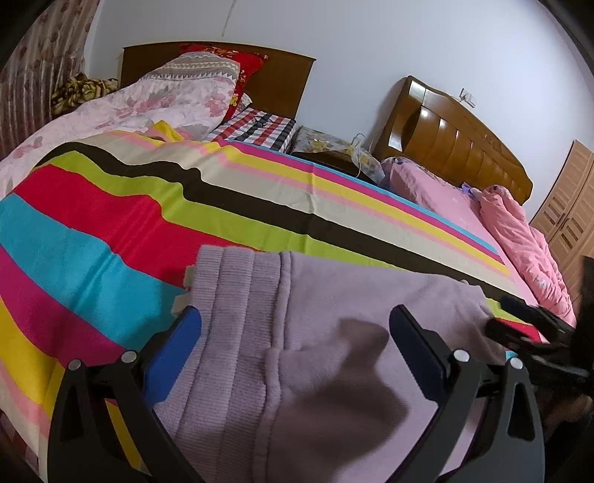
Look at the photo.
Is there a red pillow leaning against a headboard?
Yes, a red pillow is leaning against the headboard on the left.
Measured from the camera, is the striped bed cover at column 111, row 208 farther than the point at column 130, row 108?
no
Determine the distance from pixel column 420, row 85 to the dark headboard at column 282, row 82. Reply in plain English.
That's roughly 36.6 in.
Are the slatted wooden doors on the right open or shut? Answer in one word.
Shut
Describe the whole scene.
This is a bedroom with two beds that have wooden headboards, set against a pale wall. A brightly striped cover stretches across the view, and black gripper fingers are around a pale purple piece of fabric in front of it. A patterned curtain hangs on the left and a wooden wardrobe or shutter-like door stands on the right.
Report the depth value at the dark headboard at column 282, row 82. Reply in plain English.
I'd estimate 47.8 in.
